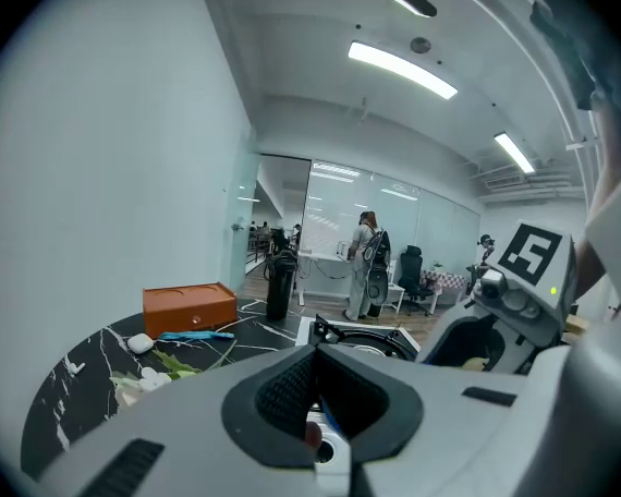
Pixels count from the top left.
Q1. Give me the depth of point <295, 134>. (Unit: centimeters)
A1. 254 cm

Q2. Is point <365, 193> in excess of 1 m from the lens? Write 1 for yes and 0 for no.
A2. 1

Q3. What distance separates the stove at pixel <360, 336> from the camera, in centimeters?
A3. 30 cm

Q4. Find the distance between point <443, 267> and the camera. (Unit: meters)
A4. 3.14 m

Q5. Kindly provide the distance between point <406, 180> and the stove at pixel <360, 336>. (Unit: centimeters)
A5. 342 cm

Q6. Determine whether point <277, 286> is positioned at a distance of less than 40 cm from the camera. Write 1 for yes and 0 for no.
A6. 0

